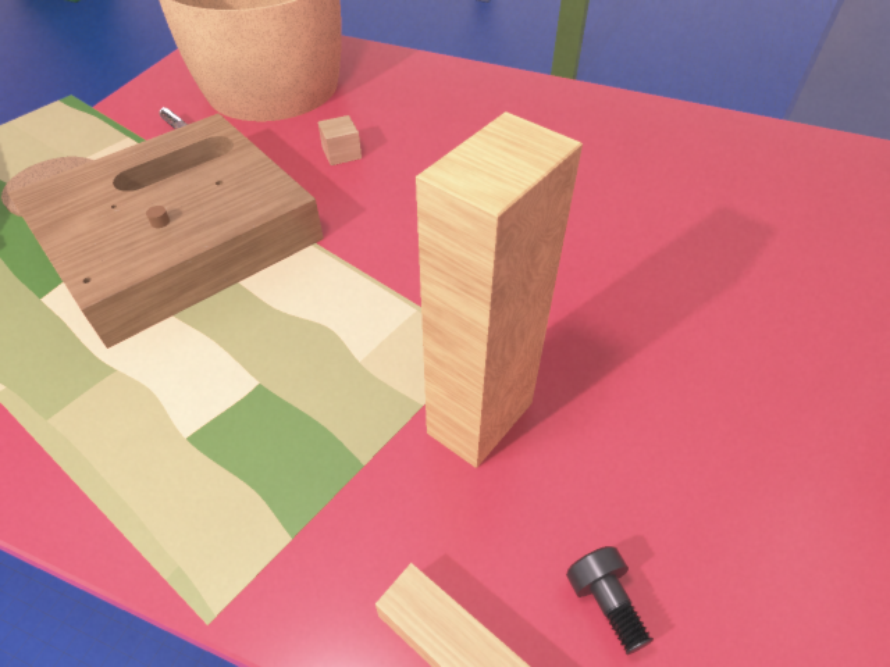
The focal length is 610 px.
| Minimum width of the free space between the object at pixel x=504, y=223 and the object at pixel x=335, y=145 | 27 centimeters |
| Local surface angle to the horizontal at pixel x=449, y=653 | 0 degrees |
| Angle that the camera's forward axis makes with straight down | 40 degrees |
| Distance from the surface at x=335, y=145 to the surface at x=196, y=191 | 14 centimeters |
